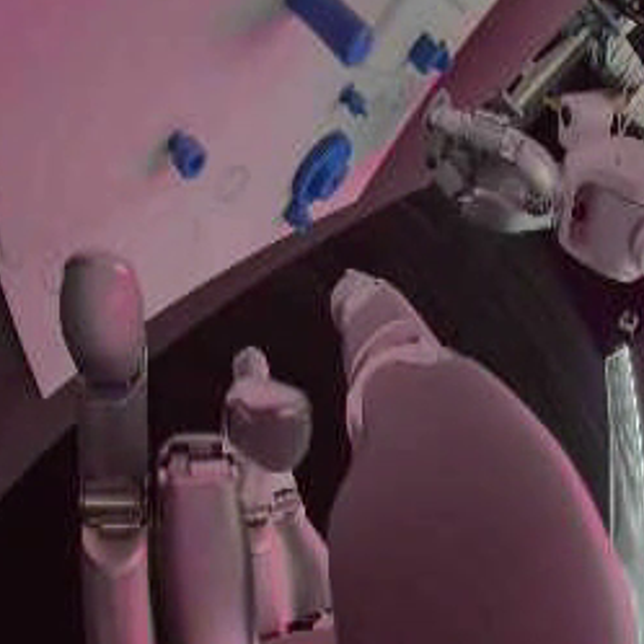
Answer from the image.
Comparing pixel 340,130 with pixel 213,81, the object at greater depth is pixel 340,130.
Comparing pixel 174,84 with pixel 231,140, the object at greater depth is pixel 231,140.
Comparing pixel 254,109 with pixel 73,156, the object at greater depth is pixel 254,109.
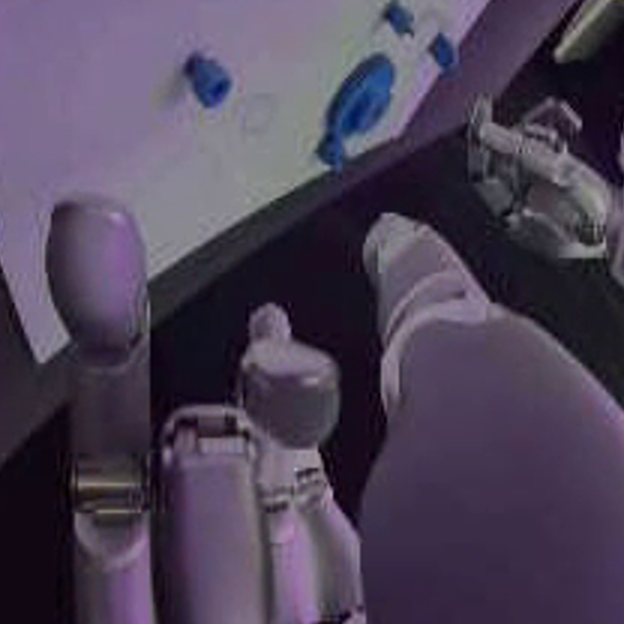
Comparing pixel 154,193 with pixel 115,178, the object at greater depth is pixel 154,193.
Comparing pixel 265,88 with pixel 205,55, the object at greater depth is pixel 265,88.
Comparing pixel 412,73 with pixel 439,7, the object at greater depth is pixel 412,73.
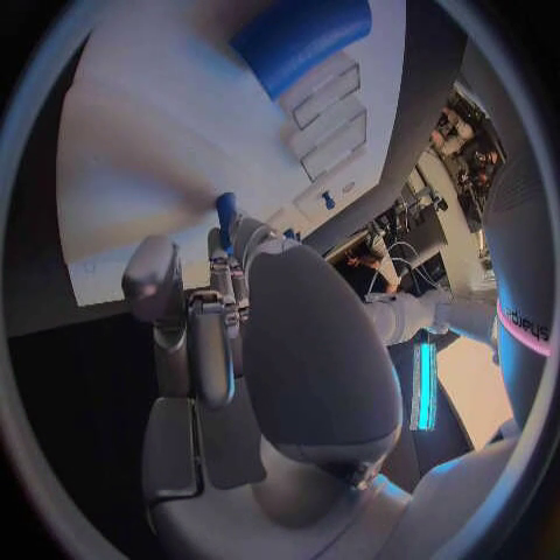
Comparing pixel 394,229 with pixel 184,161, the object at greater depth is pixel 394,229.
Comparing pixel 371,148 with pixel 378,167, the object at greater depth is pixel 378,167.
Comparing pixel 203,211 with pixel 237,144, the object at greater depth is pixel 203,211.
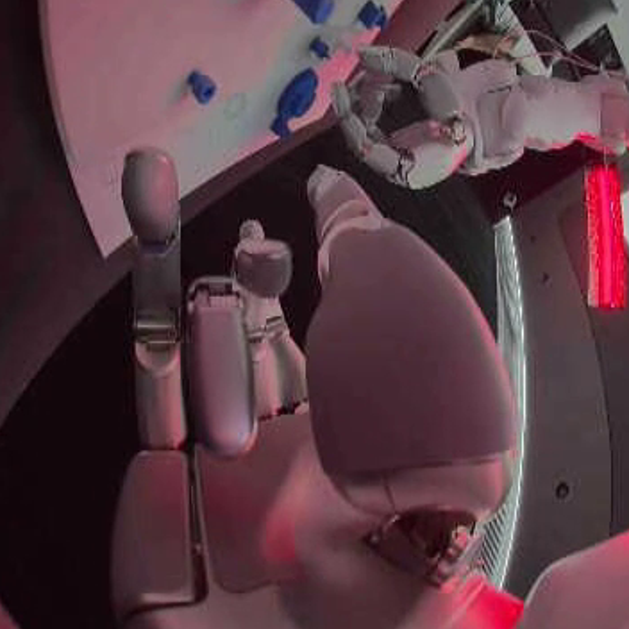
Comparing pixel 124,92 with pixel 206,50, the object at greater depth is pixel 206,50.
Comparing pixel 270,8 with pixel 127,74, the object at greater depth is pixel 270,8.
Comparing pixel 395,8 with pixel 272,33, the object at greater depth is pixel 395,8.
